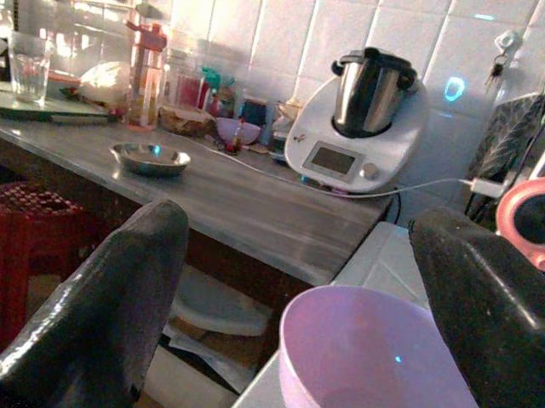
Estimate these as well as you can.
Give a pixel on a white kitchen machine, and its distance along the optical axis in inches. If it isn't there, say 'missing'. (358, 118), 30.5 inches
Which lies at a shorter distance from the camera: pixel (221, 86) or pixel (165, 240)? Pixel (165, 240).
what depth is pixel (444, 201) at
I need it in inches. About 35.6 inches.
